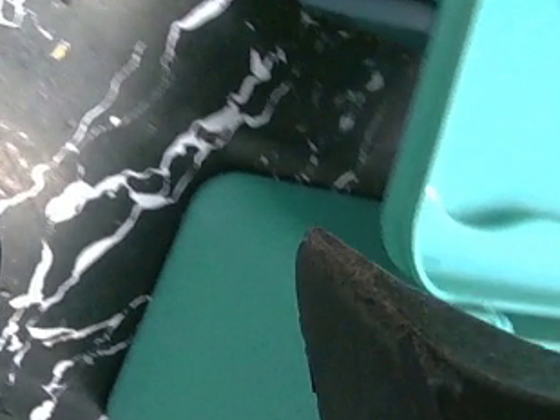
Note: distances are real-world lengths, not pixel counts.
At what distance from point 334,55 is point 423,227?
12.4cm

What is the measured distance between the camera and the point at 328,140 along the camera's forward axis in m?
0.33

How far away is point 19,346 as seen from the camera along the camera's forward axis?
0.30m

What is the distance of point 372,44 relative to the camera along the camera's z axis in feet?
1.04

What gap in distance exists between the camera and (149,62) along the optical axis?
26.5 centimetres

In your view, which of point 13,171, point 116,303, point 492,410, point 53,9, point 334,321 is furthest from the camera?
point 116,303

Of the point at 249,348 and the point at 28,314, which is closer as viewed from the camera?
the point at 249,348

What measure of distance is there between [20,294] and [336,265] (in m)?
0.20

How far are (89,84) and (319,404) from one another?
16.5 cm

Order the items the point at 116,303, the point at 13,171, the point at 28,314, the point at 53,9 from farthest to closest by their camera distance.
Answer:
1. the point at 116,303
2. the point at 28,314
3. the point at 13,171
4. the point at 53,9

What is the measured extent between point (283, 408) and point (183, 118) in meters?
0.12

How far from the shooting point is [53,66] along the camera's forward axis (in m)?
0.24

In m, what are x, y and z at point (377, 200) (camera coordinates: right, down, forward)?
(0.047, -0.006, 0.366)

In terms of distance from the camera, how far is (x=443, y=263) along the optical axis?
228 millimetres

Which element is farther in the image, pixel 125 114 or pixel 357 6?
pixel 125 114

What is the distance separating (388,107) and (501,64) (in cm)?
10.0

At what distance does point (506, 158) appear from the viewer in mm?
254

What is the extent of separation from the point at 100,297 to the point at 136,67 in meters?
0.11

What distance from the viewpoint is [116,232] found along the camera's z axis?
0.29 metres

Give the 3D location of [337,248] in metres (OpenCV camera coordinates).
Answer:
(0.010, 0.007, 0.131)

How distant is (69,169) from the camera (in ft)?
0.88

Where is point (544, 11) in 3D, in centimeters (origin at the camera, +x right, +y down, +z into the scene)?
(8.6, -6.6, 24.8)

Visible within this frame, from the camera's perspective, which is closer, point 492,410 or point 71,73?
point 492,410
